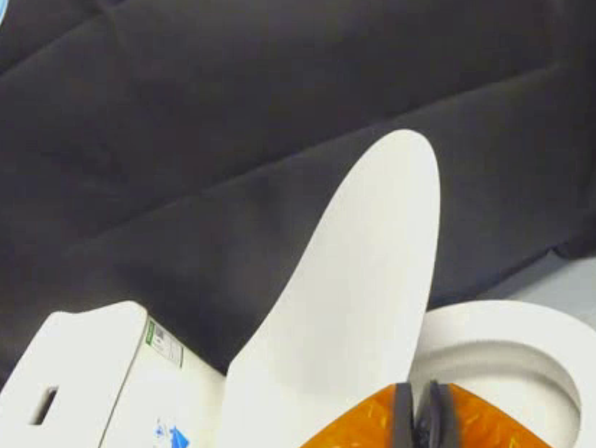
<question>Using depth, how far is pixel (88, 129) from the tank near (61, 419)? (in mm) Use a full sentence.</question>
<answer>The estimated distance from the tank near (61, 419) to pixel (88, 129) is 567 mm.</answer>
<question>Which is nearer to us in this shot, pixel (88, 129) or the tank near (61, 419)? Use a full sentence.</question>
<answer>Between pixel (88, 129) and the tank near (61, 419), the lens is nearest to the tank near (61, 419).</answer>
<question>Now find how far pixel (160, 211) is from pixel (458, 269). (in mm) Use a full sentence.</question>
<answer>Measured in 3D, the distance from pixel (458, 269) to pixel (160, 211) is 604 mm.</answer>
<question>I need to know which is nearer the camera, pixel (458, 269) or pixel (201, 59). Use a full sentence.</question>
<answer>Between pixel (458, 269) and pixel (201, 59), the one that comes first in depth is pixel (201, 59).</answer>
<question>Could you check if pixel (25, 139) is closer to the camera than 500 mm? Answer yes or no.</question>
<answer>No</answer>
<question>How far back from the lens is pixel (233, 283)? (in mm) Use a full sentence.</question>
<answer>The camera sees pixel (233, 283) at a depth of 948 mm.</answer>
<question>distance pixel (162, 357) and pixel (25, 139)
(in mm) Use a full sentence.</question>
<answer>The direct distance between pixel (162, 357) and pixel (25, 139) works out to 581 mm.</answer>
